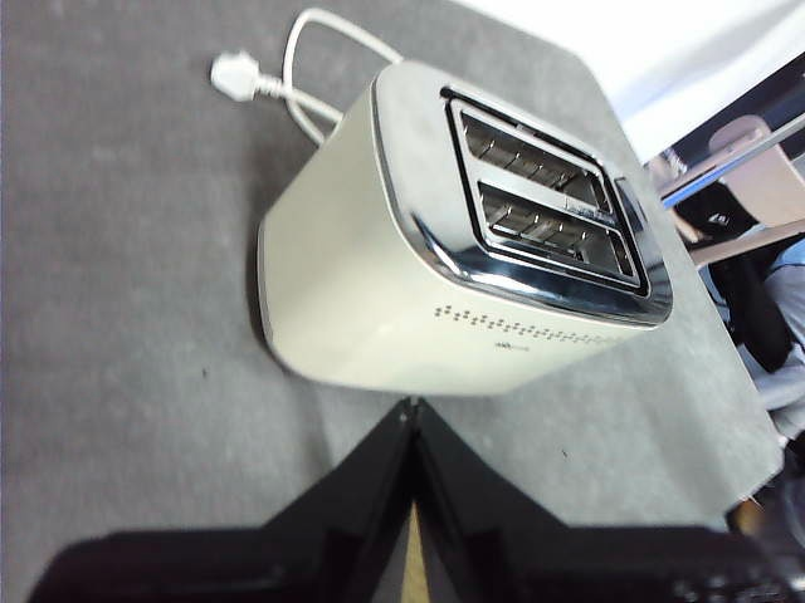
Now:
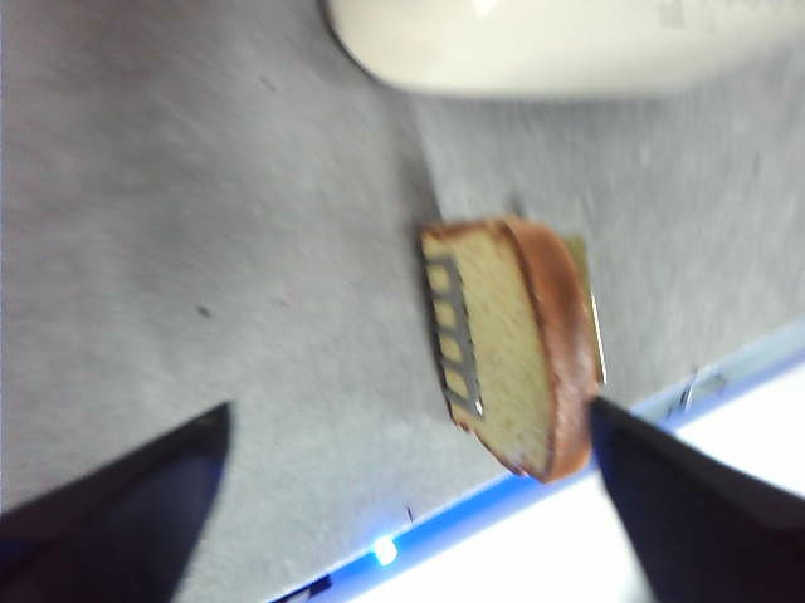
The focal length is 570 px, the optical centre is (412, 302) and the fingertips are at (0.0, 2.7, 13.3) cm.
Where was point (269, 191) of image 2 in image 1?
[197, 461]
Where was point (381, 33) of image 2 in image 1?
[307, 341]
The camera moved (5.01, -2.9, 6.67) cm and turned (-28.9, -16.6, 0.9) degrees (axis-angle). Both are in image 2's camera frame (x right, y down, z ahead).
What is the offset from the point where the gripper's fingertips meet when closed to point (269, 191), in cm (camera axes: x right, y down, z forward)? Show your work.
Match in image 1: (197, 461)
Lens distortion: small
With the camera's turn undone = (197, 461) rotated by (28.9, 16.6, -0.9) degrees = (376, 166)
Disparity in x = 376 - 269 = 107 px
Pixels from centre = 376 - 412 = -36 px
Depth = (focal length * move right - pixels from centre * move ahead) / disparity = (570 * 5.01 - (-36) * 6.67) / 107 = (2855.7 - (-240.12)) / 107 = 3095.82 / 107 = 28.9 cm
Right of the camera = (x - centre x) * depth / focal length = (269 - 412) * 28.9 / 570 = -7.3 cm
Down from the camera = (y - centre y) * depth / focal length = (191 - 302) * 28.9 / 570 = -5.6 cm
Offset = (right, down, depth) - fingertips = (-7.3, -5.6, 28.9) - (0.0, 2.7, 13.3) = (-7.3, -8.3, 15.6) cm
If I closed now, would that point be between the fingertips? no
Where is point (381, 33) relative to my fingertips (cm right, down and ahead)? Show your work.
Match in image 1: (307, 341)
Lens distortion: small
With the camera's turn undone = (307, 341) rotated by (28.9, 16.6, -0.9) degrees = (473, 36)
Disparity in x = 473 - 381 = 92 px
Pixels from centre = 473 - 412 = 61 px
Depth = (focal length * move right - pixels from centre * move ahead) / disparity = (570 * 5.01 - 61 * 6.67) / 92 = (2855.7 - 406.87) / 92 = 2448.83 / 92 = 26.6 cm
Right of the camera = (x - centre x) * depth / focal length = (381 - 412) * 26.6 / 570 = -1.4 cm
Down from the camera = (y - centre y) * depth / focal length = (33 - 302) * 26.6 / 570 = -12.6 cm
Offset = (right, down, depth) - fingertips = (-1.4, -12.6, 26.6) - (0.0, 2.7, 13.3) = (-1.4, -15.3, 13.3) cm
If I closed now, would that point be between the fingertips? no
